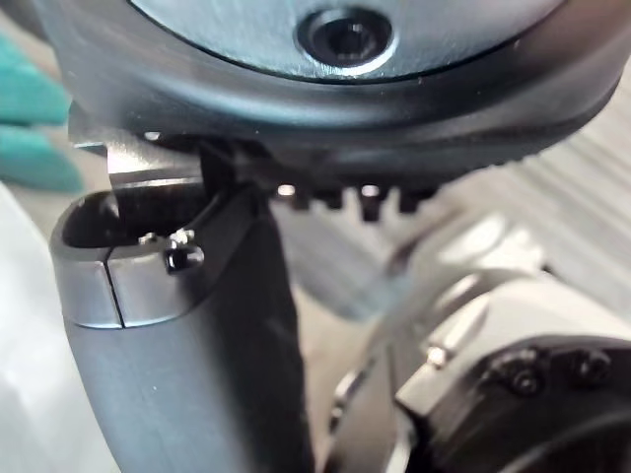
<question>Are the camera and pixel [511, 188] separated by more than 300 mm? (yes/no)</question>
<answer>Yes.</answer>
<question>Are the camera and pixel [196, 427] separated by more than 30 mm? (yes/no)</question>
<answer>Yes.</answer>
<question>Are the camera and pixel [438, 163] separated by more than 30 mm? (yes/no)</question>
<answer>Yes.</answer>
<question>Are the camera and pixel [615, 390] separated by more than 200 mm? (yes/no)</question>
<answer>No.</answer>
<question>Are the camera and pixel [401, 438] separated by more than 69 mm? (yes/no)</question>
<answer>Yes.</answer>
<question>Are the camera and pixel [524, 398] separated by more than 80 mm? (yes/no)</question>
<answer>Yes.</answer>
